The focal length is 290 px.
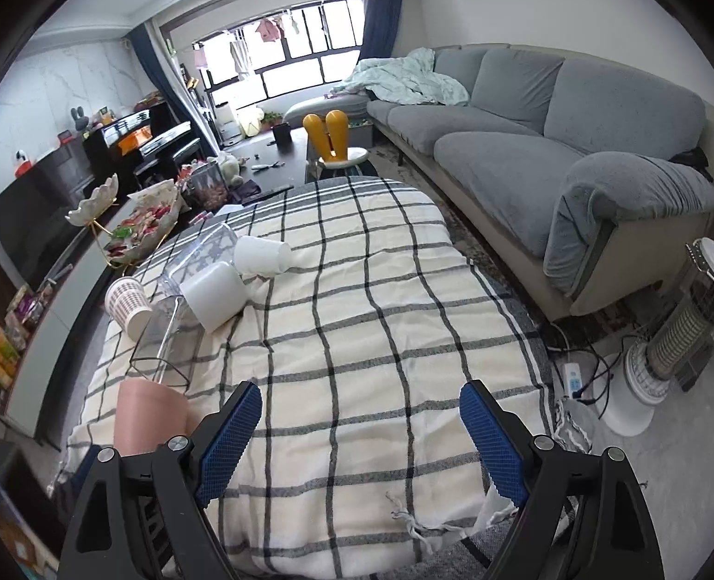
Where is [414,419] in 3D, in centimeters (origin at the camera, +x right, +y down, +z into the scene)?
(4.5, 10.1, 20.3)

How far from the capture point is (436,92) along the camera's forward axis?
1.563 meters

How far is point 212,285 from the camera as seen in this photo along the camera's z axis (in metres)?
0.282

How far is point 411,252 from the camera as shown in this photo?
1.131ft

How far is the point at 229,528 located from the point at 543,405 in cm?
27.9

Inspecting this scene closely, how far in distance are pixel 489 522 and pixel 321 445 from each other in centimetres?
14.1

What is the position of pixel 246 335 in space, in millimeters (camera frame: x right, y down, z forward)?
(-121, 48, 294)

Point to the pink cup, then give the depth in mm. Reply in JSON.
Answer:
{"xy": [147, 418], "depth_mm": 169}

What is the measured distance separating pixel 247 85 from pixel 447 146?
168.07 inches

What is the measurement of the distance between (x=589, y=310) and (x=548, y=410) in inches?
19.24

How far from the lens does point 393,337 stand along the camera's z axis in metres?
0.262

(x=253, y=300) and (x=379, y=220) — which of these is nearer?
(x=253, y=300)

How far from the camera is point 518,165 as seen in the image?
0.670 meters

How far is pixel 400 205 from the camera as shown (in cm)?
42.4

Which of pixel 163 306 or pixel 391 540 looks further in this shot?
pixel 163 306

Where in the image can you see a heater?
[671, 351]

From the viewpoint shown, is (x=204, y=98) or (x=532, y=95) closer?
(x=532, y=95)

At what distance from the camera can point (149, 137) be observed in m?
1.745

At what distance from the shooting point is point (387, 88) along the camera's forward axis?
1764 millimetres

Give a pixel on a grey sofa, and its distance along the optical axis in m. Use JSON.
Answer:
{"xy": [541, 129], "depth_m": 1.026}
